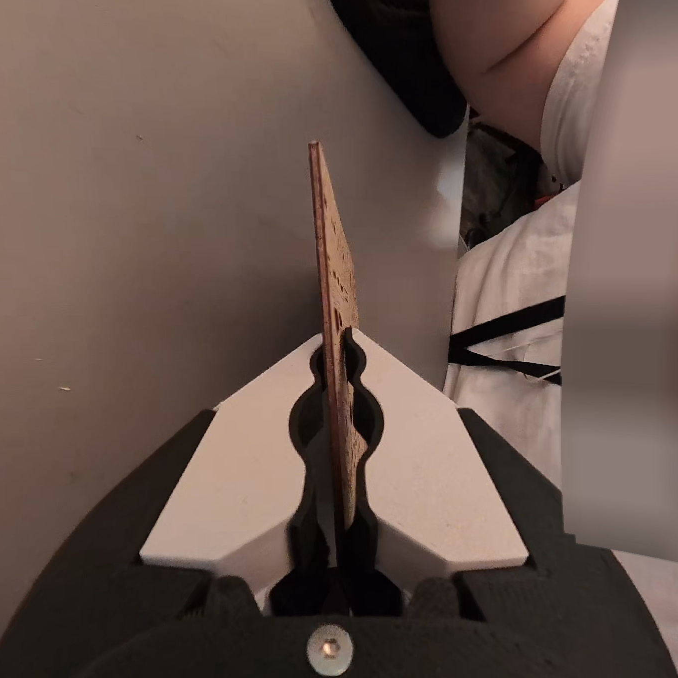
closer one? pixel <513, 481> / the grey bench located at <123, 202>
Going with pixel <513, 481>.

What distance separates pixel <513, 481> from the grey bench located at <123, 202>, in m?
Close to 0.191m.

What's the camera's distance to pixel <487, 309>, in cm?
Roughly 37.7cm from the viewpoint.

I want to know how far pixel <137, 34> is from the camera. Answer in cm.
19.7cm, roughly.

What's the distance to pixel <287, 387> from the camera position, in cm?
It's about 10.3cm away.

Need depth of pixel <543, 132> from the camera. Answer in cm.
35.5cm, roughly.

